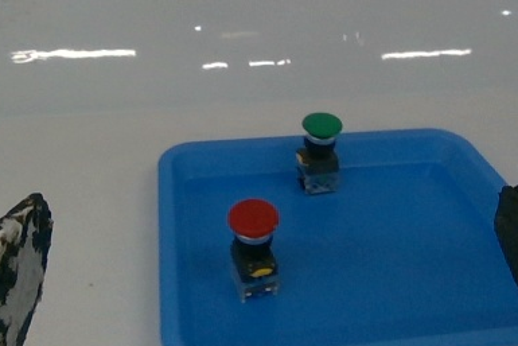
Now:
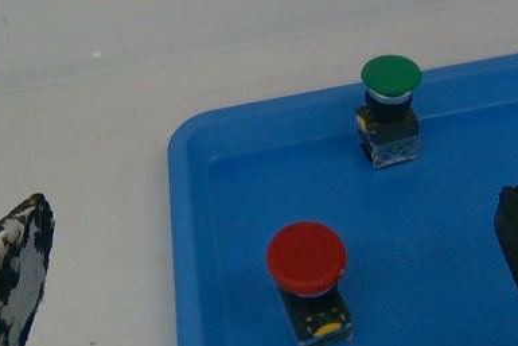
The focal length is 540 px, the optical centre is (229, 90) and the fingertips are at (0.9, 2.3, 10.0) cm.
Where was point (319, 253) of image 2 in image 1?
[261, 216]
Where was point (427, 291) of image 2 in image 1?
[332, 270]
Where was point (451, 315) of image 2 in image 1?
[347, 285]
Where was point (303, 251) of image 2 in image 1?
[251, 214]
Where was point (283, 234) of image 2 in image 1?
[239, 205]
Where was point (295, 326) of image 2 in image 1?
[240, 271]
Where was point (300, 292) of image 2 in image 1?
[247, 239]
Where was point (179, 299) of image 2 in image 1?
[162, 252]
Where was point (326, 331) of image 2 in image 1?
[261, 273]
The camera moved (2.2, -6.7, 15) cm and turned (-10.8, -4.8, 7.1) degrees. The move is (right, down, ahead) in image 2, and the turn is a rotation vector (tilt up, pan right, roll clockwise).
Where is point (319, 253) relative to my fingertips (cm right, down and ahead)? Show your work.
In image 1: (261, 216)
Lens distortion: small
Corrected for the turn = (261, 216) rotated by (10.8, 4.8, -7.1) degrees = (314, 105)
Shift in y = 105 - 253 = -148 px
Pixels from centre = 105 - 90 = 15 px
Depth = (focal length * move down - pixels from centre * move ahead) / shift = (540 * (-6.7) - 15 * 15) / (-148) = (-3618 - 225) / (-148) = -3843 / (-148) = 26.0 cm
Right of the camera = (x - centre x) * depth / focal length = (319 - 229) * 26.0 / 540 = 4.3 cm
Down from the camera = (y - centre y) * depth / focal length = (253 - 90) * 26.0 / 540 = 7.8 cm
Offset = (right, down, depth) - fingertips = (4.3, 7.8, 26.0) - (0.9, 2.3, 10.0) = (3.4, 5.5, 16.0) cm
Between the fingers? no
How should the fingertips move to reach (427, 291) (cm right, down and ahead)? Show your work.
In image 1: (332, 270)
Lens distortion: small
Corrected for the turn = (332, 270) rotated by (10.8, 4.8, -7.1) degrees = (389, 149)
Shift in y = 149 - 291 = -142 px
Pixels from centre = 149 - 90 = 59 px
Depth = (focal length * move down - pixels from centre * move ahead) / shift = (540 * (-6.7) - 59 * 15) / (-142) = (-3618 - 885) / (-142) = -4503 / (-142) = 31.7 cm
Right of the camera = (x - centre x) * depth / focal length = (427 - 229) * 31.7 / 540 = 11.6 cm
Down from the camera = (y - centre y) * depth / focal length = (291 - 90) * 31.7 / 540 = 11.8 cm
Offset = (right, down, depth) - fingertips = (11.6, 11.8, 31.7) - (0.9, 2.3, 10.0) = (10.7, 9.5, 21.7) cm
Between the fingers? no
